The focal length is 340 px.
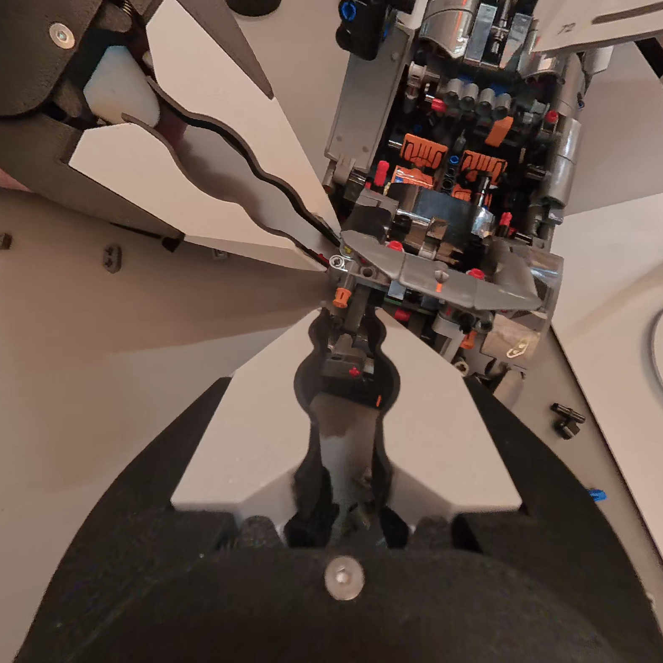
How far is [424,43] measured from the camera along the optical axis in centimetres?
17.4

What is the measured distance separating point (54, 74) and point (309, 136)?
0.144 m

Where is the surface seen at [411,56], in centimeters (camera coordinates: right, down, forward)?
(4.1, -13.9, 17.6)

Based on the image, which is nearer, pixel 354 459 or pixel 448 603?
pixel 448 603

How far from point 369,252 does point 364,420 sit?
0.316 ft

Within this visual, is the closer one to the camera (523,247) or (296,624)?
(296,624)

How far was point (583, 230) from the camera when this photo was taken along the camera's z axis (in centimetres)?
20.8

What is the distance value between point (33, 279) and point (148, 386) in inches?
3.48

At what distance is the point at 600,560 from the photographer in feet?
0.170

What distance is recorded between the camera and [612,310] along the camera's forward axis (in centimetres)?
19.1

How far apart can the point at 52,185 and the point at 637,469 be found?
0.931ft

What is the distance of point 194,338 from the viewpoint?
0.185 m

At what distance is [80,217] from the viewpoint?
20.5 cm

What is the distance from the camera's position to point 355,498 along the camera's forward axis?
6.38 inches

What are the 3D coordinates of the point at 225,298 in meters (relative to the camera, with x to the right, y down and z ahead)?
(-0.058, -0.017, 0.192)

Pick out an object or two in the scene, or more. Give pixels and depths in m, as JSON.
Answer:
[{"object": "grey wing-shaped panel", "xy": [438, 276], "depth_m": 0.106}, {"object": "red pin", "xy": [354, 372], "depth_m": 0.142}]

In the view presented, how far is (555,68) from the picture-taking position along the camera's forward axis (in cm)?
16.1

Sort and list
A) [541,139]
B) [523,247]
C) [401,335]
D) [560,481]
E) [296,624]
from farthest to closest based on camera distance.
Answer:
[541,139] > [523,247] > [401,335] > [560,481] > [296,624]
